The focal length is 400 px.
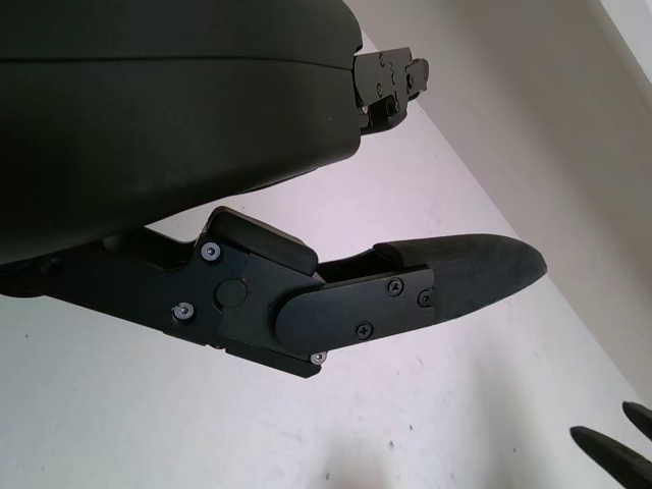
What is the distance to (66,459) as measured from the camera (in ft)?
0.480
